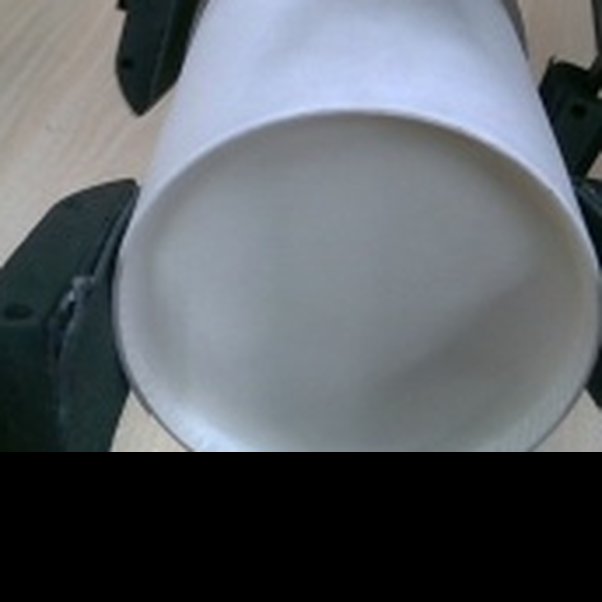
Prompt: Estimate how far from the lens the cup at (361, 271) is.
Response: around 0.081 metres

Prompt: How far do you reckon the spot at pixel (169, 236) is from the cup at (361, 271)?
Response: around 0.021 metres

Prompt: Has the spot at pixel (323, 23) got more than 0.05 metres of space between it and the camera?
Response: yep

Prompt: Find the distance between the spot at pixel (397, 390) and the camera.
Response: around 0.088 metres

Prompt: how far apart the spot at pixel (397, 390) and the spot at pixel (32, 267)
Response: around 0.043 metres

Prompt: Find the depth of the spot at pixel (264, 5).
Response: around 0.091 metres

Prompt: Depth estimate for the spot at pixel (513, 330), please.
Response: around 0.084 metres

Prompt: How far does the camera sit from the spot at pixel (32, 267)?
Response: around 0.078 metres

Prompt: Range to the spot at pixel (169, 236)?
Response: around 0.079 metres

